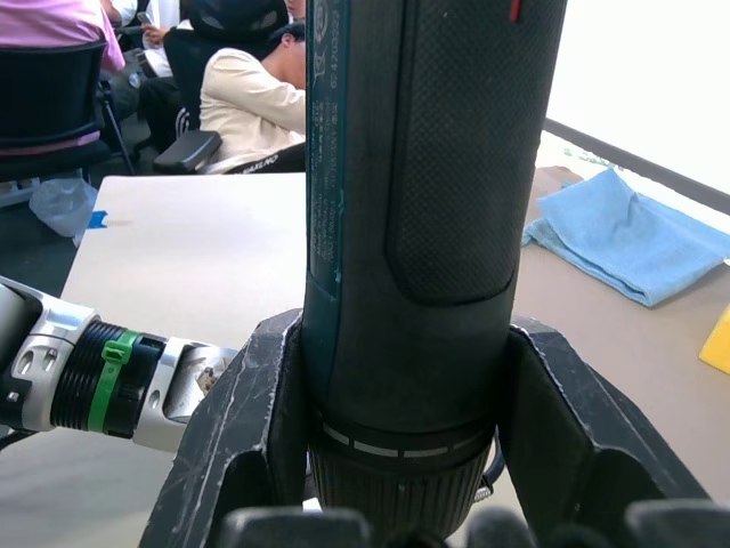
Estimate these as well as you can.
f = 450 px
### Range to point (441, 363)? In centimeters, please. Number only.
7.0

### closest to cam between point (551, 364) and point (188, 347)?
point (551, 364)

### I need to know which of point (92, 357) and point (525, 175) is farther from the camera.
point (92, 357)

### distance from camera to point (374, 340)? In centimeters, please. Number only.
6.9

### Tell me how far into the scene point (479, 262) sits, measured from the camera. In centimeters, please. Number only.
6.5

